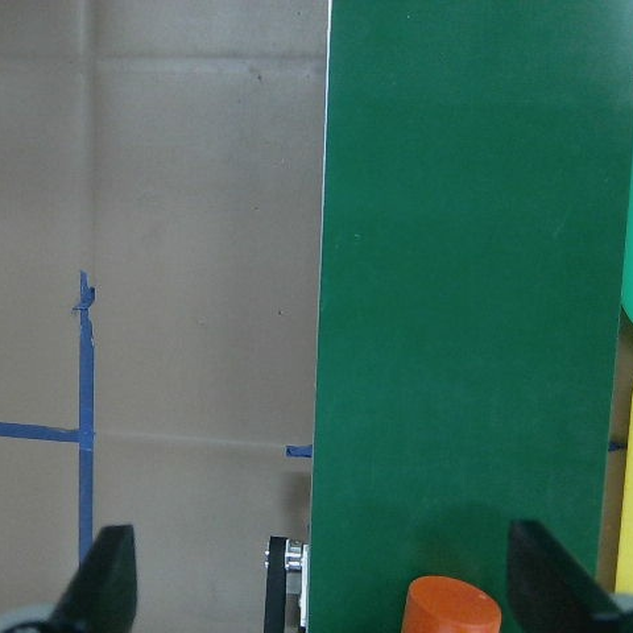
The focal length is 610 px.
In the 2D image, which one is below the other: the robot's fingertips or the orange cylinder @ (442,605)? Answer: the orange cylinder @ (442,605)
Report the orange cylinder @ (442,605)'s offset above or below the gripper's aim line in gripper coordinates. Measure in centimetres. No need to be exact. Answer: 10 cm down
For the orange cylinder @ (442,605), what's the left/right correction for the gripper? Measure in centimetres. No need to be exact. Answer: 7 cm to the right
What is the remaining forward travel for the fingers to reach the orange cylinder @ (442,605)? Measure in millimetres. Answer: 133 mm
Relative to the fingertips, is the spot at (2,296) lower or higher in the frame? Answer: higher
